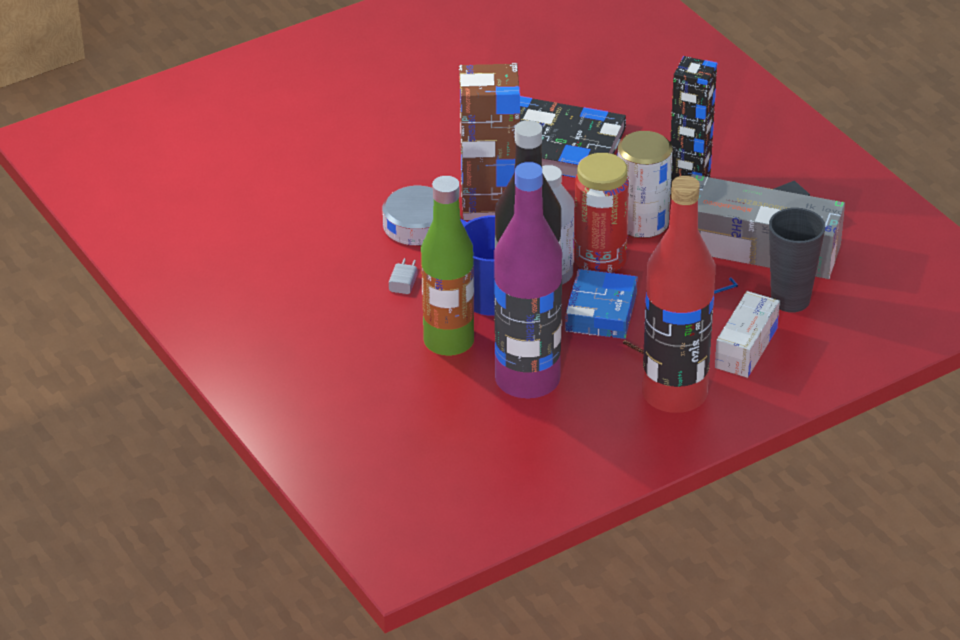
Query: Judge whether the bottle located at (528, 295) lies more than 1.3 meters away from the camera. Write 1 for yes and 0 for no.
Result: 1
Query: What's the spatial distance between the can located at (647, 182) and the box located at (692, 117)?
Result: roughly 0.11 meters
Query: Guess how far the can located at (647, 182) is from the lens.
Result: roughly 3.27 meters
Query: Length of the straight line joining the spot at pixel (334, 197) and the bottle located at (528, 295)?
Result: roughly 0.47 meters
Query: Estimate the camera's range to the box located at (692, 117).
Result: roughly 3.31 meters
